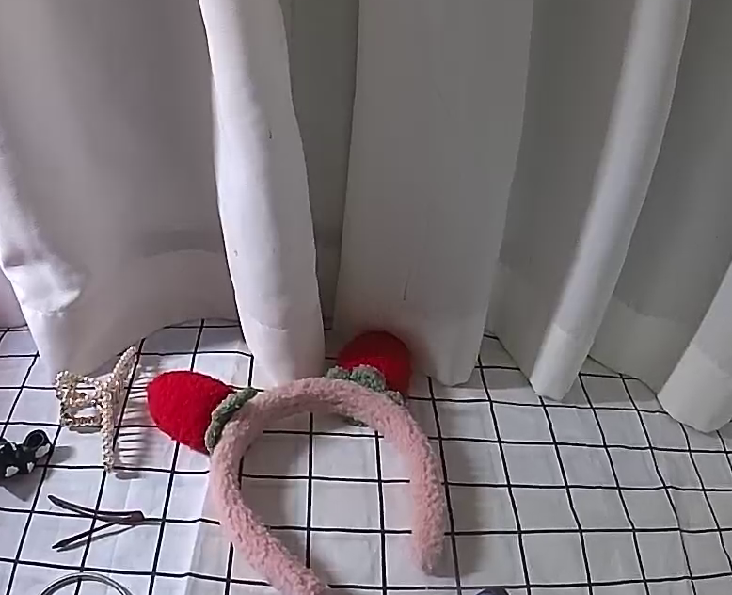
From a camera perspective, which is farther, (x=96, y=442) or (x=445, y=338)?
(x=445, y=338)

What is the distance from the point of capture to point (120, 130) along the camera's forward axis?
0.38 metres

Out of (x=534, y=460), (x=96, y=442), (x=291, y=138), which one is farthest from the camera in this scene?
(x=534, y=460)

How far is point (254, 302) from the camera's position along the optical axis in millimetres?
383

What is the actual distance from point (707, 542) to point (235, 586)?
0.36 meters

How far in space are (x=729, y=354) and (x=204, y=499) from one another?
1.397ft

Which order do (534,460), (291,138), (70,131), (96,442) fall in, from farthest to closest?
(534,460) → (96,442) → (70,131) → (291,138)

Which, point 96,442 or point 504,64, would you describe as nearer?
point 504,64

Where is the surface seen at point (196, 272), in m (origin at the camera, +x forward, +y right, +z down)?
(0.467, -0.139, -0.023)

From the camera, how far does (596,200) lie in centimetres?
36.8

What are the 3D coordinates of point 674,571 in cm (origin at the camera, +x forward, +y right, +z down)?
(34.5, 23.5, 17.4)

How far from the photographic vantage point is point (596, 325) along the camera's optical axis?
0.42 m

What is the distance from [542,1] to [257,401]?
34.2 cm

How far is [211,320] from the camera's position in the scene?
49.4cm

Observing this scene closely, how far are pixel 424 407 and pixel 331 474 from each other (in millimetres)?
98

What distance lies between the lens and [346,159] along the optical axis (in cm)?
39.2

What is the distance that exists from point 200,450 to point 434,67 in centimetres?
29.2

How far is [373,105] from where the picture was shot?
1.130 ft

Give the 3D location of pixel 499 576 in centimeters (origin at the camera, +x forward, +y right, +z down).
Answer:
(32.9, 9.1, 16.8)

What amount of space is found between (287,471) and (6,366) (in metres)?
0.27

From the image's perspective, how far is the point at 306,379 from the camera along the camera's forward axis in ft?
1.30

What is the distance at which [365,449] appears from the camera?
398 millimetres

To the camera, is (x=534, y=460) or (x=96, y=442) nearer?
(x=96, y=442)
